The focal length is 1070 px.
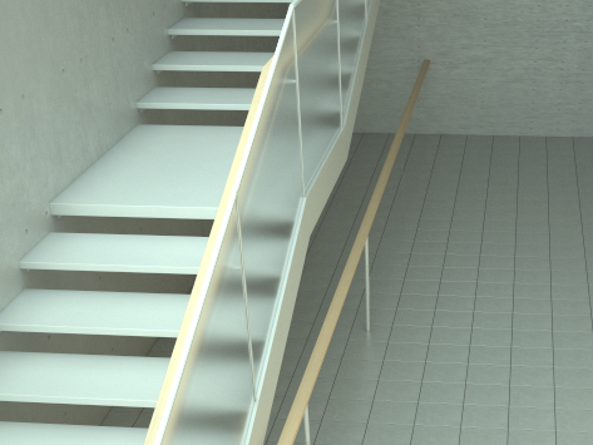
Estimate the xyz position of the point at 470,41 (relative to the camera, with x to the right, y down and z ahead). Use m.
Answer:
(2.08, -2.04, 13.65)

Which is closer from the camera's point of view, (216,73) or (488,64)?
(216,73)

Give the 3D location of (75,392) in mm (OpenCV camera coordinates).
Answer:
(-1124, 848, 5507)

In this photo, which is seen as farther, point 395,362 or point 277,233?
point 395,362

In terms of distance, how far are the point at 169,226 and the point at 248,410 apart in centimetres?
418

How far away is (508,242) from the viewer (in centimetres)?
1045

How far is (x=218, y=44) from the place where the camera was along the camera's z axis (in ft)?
35.5

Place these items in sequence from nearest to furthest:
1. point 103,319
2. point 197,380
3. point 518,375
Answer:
point 197,380 → point 103,319 → point 518,375

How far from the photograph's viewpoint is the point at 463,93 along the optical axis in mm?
13856

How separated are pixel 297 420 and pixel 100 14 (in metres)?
3.43

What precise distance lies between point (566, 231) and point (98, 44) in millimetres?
4994

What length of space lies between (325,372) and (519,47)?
22.2 ft

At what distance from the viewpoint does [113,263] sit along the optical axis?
6.29 metres

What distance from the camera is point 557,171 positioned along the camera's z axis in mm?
12492

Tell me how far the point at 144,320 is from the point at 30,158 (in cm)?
130

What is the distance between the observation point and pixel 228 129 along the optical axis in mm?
8268

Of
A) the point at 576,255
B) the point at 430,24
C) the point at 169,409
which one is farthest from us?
the point at 430,24

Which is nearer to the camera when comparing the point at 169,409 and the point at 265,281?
the point at 169,409

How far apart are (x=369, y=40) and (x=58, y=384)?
15.1 ft

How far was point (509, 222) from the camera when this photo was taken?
1098 cm

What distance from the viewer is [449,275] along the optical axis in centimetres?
975

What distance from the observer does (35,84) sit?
6.76 m

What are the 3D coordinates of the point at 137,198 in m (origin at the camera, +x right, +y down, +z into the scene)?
(-0.95, -0.12, 6.86)
